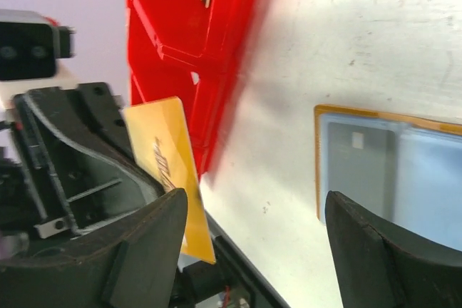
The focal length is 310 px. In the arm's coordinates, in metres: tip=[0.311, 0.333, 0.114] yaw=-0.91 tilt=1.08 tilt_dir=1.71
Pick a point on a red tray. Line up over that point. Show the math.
Red tray: at (175, 51)
Where the gripper would land: (384, 154)
Offset right in the picture ≈ -0.206 m
Offset up in the picture ≈ 0.049 m
Picture right, in the arm's axes = (cos(yaw), sin(yaw)) = (cos(-0.91), sin(-0.91)) = (0.614, -0.790)
Picture up, in the arm's axes = (-sin(yaw), cos(yaw)) = (0.790, 0.614)
Move = offset right * picture right + offset up * picture up = -0.206 * (0.614, -0.790) + 0.049 * (0.790, 0.614) = (-0.088, 0.193) m
Goal = tip + move = (0.311, 0.333) + (-0.088, 0.193) = (0.223, 0.526) m
Length of the move = sqrt((-0.088)^2 + 0.193^2) = 0.212 m
Lined up before the move (within 0.02 m)? 0.212 >= 0.02, so no
